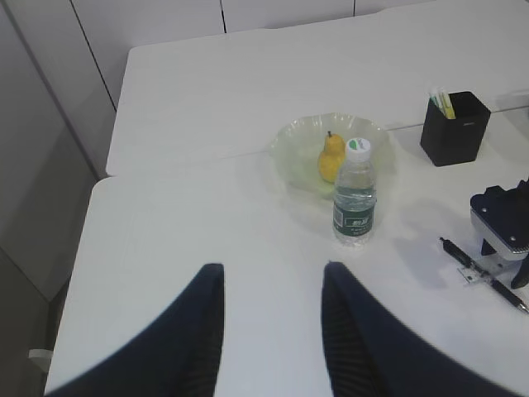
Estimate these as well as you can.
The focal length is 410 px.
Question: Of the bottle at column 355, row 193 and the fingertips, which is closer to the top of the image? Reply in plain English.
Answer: The bottle at column 355, row 193 is closer to the top edge than the fingertips.

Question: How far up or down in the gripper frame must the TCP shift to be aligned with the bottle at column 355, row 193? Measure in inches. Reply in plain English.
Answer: The TCP, moving up or down in gripper coordinates to center on the bottle at column 355, row 193, needs to go 5.3 in down.

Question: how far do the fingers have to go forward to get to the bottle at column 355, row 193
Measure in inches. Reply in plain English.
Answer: For the fingertips to be even with the bottle at column 355, row 193, the arm must advance 15.9 in.

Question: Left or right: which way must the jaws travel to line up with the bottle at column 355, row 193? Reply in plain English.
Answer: The bottle at column 355, row 193 is positioned to the gripper's right.

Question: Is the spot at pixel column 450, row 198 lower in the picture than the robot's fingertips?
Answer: No.

